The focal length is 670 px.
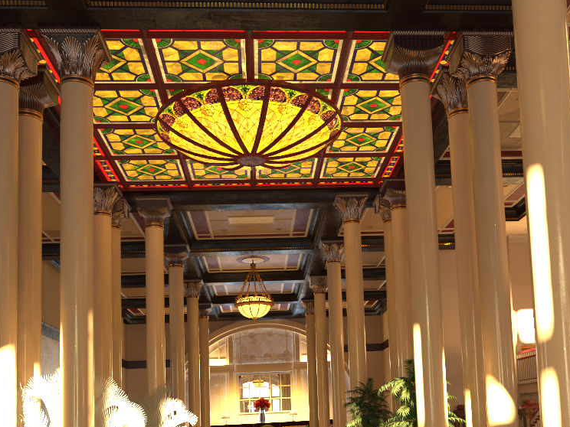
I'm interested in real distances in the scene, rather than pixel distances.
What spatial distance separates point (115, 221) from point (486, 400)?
859 centimetres

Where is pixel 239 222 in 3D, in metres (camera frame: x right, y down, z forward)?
(-1.09, 0.23, 16.34)

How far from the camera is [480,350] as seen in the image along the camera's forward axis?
8.16 metres

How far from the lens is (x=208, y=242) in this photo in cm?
1767

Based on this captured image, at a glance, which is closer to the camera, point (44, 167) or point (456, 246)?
point (456, 246)

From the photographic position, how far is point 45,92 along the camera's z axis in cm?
901

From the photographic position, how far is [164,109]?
34.4 feet

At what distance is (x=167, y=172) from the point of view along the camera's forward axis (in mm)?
13153

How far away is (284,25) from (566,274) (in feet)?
16.8

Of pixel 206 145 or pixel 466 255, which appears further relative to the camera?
pixel 206 145

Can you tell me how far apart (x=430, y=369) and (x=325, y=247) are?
9.75 metres

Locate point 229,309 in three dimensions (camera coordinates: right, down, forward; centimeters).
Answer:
(-231, 400, 2797)

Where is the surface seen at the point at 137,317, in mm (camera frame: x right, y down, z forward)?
(-6211, 4407, 28371)

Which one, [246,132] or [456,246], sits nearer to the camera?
[456,246]

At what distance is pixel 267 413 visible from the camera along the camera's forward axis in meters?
28.0

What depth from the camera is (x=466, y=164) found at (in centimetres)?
891

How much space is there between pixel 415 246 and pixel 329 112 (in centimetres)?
356

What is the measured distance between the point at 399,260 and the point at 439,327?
520 centimetres

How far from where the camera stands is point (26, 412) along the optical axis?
7.48 meters

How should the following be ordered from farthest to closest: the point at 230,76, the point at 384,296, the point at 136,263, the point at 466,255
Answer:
1. the point at 384,296
2. the point at 136,263
3. the point at 230,76
4. the point at 466,255

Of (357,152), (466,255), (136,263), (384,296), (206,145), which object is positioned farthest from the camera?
(384,296)

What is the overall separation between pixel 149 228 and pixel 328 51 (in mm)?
5760

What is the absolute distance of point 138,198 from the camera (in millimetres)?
13467
